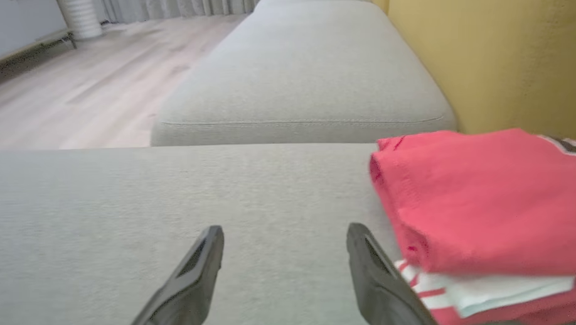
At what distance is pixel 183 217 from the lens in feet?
0.865

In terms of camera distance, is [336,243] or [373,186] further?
[373,186]

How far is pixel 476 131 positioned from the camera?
1.682 feet

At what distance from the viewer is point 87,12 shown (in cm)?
288.2

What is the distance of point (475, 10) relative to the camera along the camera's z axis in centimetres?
54.8

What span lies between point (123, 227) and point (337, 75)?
46.7cm

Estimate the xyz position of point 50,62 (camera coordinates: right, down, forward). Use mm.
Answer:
(-1808, -760, 2390)

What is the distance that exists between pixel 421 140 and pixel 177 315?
26.0cm

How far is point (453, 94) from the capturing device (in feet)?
1.928

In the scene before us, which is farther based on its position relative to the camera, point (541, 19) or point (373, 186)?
point (541, 19)

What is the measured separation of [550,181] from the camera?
0.198 m

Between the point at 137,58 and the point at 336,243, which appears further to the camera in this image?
the point at 137,58

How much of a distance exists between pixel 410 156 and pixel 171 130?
0.432 metres

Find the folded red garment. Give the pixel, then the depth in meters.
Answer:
(505, 203), 0.193 meters

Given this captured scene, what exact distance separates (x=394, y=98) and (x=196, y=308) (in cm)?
52.4

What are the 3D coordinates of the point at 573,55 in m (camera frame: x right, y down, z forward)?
(0.346, -0.129, 0.390)

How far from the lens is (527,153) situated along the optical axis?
0.227 m

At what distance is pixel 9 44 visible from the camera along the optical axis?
208.3cm
